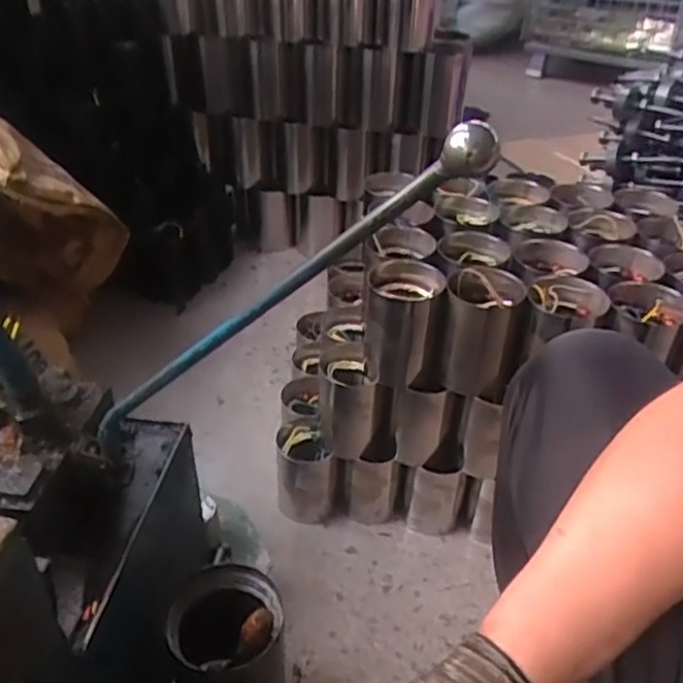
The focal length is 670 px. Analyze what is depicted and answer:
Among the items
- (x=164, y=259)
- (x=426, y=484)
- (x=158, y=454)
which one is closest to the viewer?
(x=158, y=454)

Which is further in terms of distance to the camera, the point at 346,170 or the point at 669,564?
the point at 346,170

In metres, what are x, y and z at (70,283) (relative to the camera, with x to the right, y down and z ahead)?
(-0.437, -0.094, 1.089)

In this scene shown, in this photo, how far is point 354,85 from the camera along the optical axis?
60.03 inches

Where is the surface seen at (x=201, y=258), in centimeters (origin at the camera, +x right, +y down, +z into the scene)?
(-30.7, -18.3, 148.3)

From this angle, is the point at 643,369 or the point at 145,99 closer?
the point at 643,369

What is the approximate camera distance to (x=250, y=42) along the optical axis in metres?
1.442

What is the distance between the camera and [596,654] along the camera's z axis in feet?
1.204

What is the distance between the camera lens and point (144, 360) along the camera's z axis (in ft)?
4.743

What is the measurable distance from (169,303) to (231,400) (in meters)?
0.360

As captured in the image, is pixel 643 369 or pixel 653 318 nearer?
pixel 643 369

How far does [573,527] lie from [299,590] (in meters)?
0.573

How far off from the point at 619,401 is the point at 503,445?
0.311ft

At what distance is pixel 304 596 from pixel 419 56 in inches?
43.53

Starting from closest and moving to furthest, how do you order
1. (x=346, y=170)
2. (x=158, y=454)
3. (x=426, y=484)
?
(x=158, y=454), (x=426, y=484), (x=346, y=170)

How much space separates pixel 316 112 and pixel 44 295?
747 mm

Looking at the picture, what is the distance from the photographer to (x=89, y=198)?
1022 mm

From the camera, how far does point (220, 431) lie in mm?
1121

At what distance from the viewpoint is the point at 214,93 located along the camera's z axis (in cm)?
149.7

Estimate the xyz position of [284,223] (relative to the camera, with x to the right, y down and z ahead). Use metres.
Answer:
(-0.138, -0.285, 1.626)

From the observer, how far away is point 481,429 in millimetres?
856

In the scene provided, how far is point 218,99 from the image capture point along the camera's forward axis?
4.907 ft

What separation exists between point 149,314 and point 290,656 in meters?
0.814
